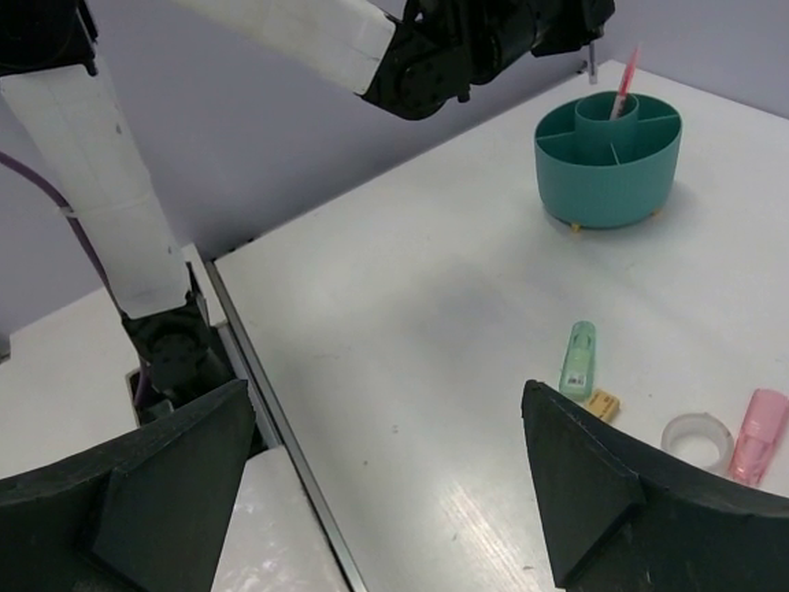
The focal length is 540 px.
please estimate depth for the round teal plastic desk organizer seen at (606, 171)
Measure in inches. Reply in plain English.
The range from the camera to the round teal plastic desk organizer seen at (606, 171) is 20.8 in.

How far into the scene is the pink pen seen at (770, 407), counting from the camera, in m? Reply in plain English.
The pink pen seen at (770, 407) appears at a camera distance of 0.410 m.

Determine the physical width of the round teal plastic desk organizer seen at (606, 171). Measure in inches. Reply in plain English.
Measured across, the round teal plastic desk organizer seen at (606, 171) comes to 5.5 in.

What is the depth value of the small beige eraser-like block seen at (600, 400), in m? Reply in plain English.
Along the camera's viewing axis, the small beige eraser-like block seen at (600, 400) is 0.450 m out.

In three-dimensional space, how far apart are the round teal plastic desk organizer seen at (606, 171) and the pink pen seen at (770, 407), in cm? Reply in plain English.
As the crow flies, the round teal plastic desk organizer seen at (606, 171) to the pink pen seen at (770, 407) is 25.9 cm.

